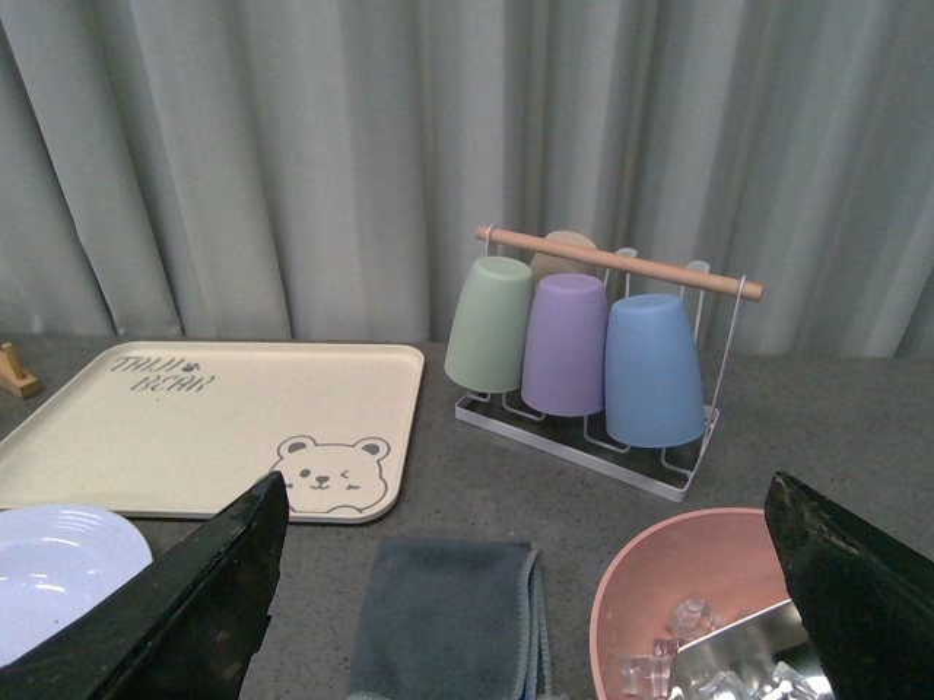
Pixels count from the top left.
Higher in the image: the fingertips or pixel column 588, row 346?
pixel column 588, row 346
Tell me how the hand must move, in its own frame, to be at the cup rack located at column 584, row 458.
right by 0.097 m, down by 0.274 m and forward by 0.335 m
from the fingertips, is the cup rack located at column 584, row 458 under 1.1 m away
yes
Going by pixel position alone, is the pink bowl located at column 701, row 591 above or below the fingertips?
below
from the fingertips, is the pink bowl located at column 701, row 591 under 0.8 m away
yes
